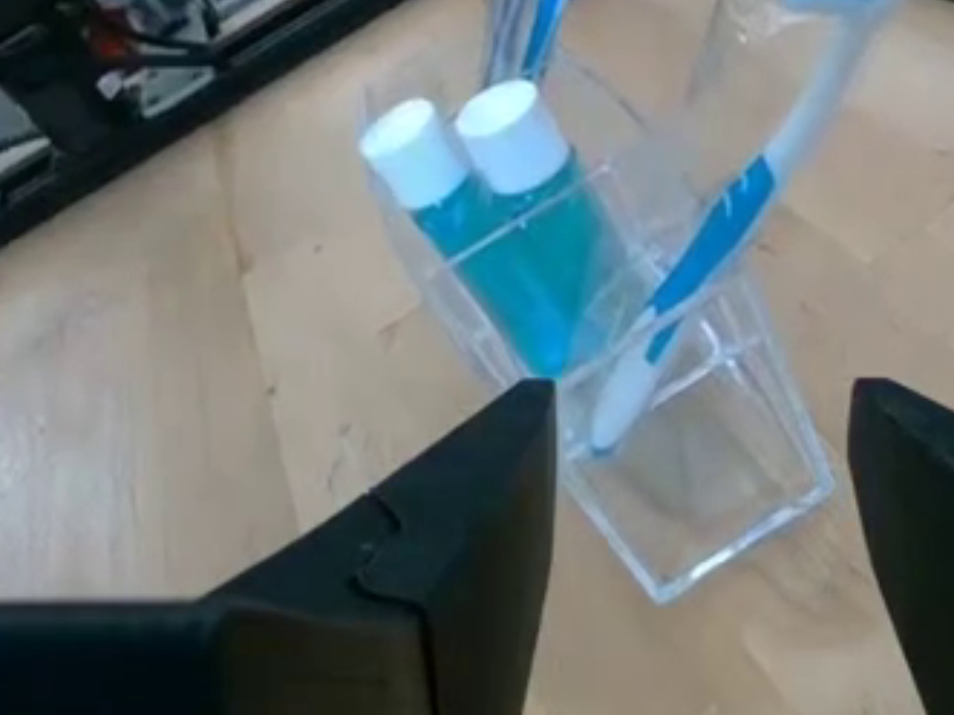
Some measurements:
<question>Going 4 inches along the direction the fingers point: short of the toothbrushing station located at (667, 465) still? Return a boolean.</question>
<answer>True</answer>
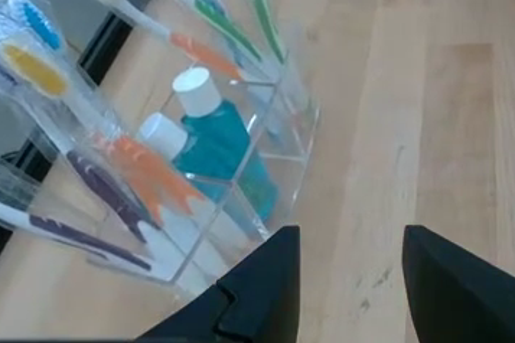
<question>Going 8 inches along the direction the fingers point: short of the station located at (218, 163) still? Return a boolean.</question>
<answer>False</answer>
